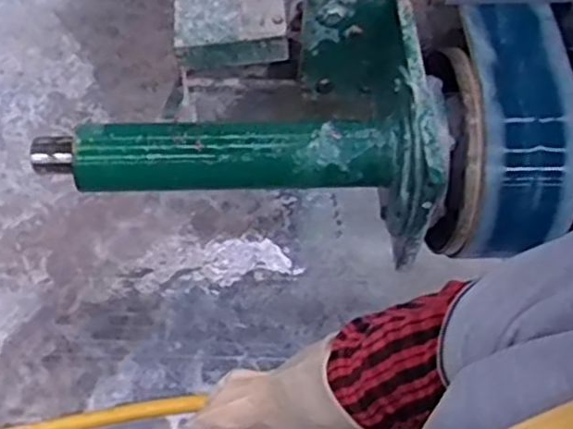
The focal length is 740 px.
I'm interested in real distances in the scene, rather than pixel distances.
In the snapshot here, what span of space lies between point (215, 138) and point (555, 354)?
715mm

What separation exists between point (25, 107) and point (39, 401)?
0.711 metres

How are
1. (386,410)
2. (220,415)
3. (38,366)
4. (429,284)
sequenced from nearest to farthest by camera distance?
(386,410) → (220,415) → (38,366) → (429,284)

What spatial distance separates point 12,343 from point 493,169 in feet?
3.261

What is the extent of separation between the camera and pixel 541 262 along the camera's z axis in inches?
12.73

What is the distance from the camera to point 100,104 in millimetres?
1774

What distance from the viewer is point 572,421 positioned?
0.794ft

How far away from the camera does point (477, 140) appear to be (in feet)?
2.870

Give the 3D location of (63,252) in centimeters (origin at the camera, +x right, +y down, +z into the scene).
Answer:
(-47.2, 8.1, 155.5)

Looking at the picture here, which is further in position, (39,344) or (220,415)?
(39,344)

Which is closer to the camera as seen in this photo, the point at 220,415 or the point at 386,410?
the point at 386,410

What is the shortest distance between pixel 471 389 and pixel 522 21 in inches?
27.97

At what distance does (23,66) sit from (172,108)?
0.419 meters

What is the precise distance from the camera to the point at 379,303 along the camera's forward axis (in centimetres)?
154.4

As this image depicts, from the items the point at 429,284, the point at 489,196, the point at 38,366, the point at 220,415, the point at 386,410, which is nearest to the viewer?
the point at 386,410

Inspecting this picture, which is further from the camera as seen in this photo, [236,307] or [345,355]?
[236,307]

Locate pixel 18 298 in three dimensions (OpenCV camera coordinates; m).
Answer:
(-0.541, 0.170, 1.485)

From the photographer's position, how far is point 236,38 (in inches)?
54.65

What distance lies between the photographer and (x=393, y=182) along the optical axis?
3.141 feet

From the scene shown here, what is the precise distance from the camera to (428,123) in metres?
0.868

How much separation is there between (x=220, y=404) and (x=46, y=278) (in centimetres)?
94.4

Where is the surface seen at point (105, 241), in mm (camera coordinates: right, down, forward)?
(-390, 59, 1583)

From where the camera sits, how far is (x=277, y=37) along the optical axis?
1378mm
